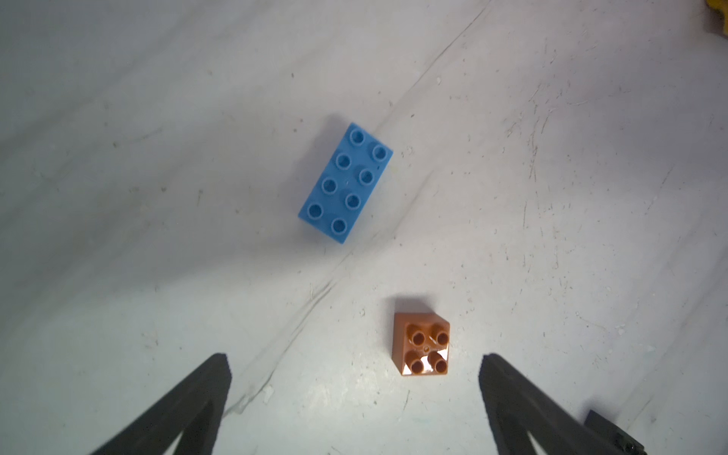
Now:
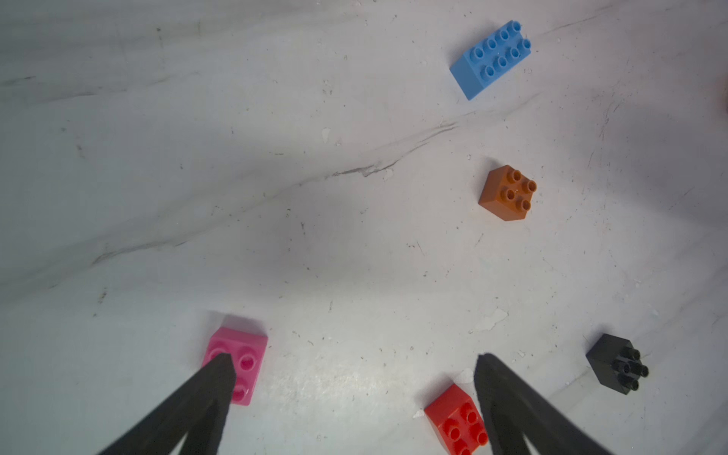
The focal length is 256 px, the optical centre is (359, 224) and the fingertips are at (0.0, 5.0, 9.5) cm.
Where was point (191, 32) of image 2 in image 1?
out of view
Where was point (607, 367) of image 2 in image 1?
out of view
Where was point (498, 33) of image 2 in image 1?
[334, 162]
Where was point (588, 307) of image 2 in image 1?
[565, 393]
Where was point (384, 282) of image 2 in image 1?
out of view
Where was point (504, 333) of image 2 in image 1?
out of view
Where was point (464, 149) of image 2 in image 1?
[353, 306]
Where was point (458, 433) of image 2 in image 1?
out of view
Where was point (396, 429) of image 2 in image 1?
out of view
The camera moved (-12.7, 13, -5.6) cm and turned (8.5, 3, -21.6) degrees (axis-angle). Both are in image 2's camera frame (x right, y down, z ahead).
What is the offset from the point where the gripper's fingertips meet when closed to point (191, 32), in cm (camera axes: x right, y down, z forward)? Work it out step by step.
Match in image 1: out of view, so can't triangulate
Depth ≈ 17.2 cm
Right of the camera ≈ -11.3 cm
Down from the camera ≈ -12.1 cm
From the fingertips = (right, down, depth) − fingertips = (-11.3, -12.1, 17.2) − (0.0, 5.0, 9.5) = (-11.3, -17.1, 7.7) cm
Between the fingers? no
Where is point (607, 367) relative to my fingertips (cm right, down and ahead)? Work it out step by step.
Match in image 1: out of view, so can't triangulate
Depth ≈ 22.1 cm
Right of the camera ≈ 21.6 cm
Down from the camera ≈ 11.6 cm
From the fingertips = (right, down, depth) − fingertips = (21.6, 11.6, 22.1) − (0.0, 5.0, 9.5) = (21.6, 6.6, 12.6) cm
Between the fingers? no
